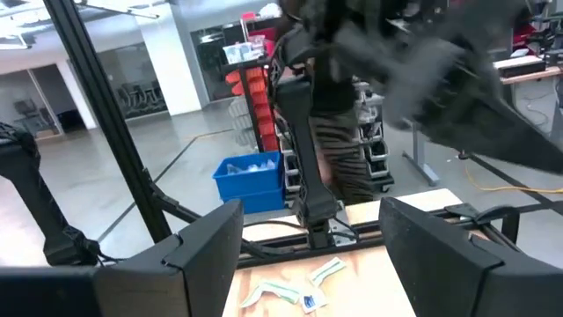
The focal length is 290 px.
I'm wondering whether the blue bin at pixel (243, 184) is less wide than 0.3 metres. no
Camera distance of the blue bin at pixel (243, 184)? 91.9 inches
